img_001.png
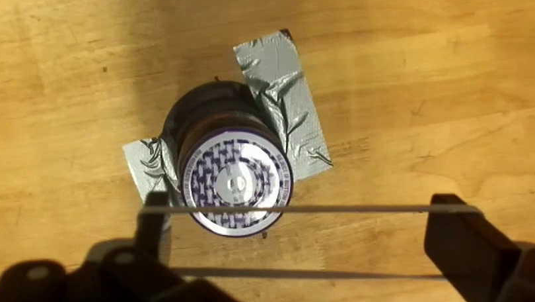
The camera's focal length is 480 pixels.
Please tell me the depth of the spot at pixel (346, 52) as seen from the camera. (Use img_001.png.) 41.5 cm
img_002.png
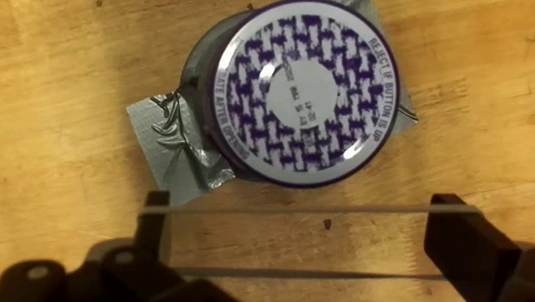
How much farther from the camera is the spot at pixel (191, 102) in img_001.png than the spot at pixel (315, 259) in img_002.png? 6.9 cm
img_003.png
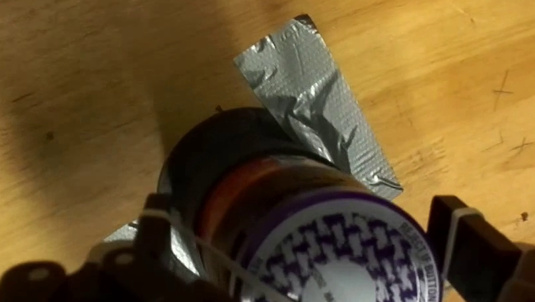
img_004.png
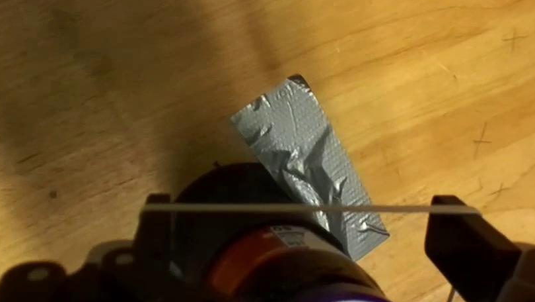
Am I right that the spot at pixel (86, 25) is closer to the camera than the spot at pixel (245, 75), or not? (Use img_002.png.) no
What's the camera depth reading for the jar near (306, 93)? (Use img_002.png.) 17.0 cm
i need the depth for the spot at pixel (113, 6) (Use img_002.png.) 28.9 cm
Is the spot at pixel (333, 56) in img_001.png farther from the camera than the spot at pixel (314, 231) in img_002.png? yes
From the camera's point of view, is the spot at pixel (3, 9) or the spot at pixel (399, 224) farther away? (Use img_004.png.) the spot at pixel (399, 224)
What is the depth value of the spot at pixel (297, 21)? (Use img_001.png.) 40.4 cm
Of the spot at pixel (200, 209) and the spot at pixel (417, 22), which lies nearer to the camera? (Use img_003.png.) the spot at pixel (200, 209)
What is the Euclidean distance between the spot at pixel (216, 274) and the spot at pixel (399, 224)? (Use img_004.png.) 16.3 cm
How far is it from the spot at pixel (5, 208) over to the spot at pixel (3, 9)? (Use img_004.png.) 10.6 cm
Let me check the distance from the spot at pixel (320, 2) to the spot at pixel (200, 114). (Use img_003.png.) 9.2 cm
